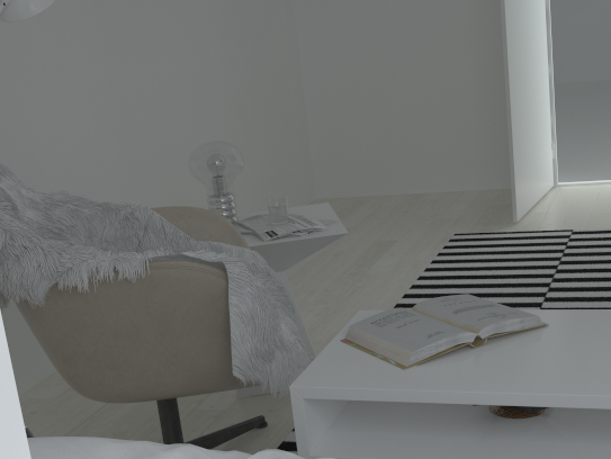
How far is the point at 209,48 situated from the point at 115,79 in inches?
37.6

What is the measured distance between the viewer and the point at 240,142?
5.30 meters

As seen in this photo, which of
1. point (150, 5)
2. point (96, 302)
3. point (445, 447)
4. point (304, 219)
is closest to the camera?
point (445, 447)

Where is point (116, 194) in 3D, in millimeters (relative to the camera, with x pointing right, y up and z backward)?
(-783, 147, -4108)

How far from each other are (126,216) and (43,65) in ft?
3.75

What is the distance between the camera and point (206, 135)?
4924 mm

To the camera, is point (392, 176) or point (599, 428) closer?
point (599, 428)

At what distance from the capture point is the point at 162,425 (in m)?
2.64

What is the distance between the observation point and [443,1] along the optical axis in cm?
583

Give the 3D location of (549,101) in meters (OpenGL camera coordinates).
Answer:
(1.35, 0.70, -5.72)

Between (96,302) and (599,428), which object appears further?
(96,302)

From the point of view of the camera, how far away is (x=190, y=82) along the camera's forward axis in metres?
4.79

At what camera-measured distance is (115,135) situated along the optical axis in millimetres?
4119

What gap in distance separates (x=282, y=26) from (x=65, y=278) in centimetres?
399

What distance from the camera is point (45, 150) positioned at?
3.65 metres

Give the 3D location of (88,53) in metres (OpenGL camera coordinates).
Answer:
(-0.86, 0.69, -3.95)

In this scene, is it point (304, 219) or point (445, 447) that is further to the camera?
point (304, 219)

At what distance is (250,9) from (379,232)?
141 centimetres

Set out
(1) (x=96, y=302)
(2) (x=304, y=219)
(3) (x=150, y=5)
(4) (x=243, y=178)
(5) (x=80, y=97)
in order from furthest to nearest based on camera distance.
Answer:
1. (4) (x=243, y=178)
2. (3) (x=150, y=5)
3. (5) (x=80, y=97)
4. (2) (x=304, y=219)
5. (1) (x=96, y=302)

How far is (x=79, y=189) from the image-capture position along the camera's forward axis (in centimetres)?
385

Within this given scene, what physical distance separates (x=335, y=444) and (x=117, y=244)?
113 centimetres

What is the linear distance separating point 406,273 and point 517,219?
36.2 inches

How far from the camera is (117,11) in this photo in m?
4.18
